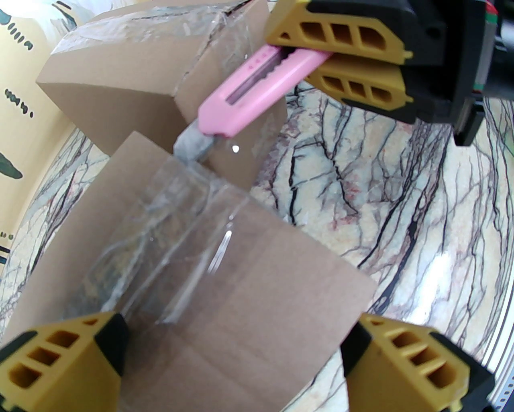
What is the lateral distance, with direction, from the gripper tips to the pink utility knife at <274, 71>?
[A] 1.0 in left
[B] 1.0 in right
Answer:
[B] 1.0 in right
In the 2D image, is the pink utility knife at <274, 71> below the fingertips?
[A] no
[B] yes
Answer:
[A] no
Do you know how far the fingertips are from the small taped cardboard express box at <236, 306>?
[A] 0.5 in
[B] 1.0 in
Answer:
[A] 0.5 in
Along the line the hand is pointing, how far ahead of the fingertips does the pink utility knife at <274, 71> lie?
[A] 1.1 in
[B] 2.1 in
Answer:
[B] 2.1 in
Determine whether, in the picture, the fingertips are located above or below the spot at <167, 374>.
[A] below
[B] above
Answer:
[B] above
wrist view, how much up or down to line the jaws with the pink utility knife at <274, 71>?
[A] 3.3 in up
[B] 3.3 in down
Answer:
[A] 3.3 in up
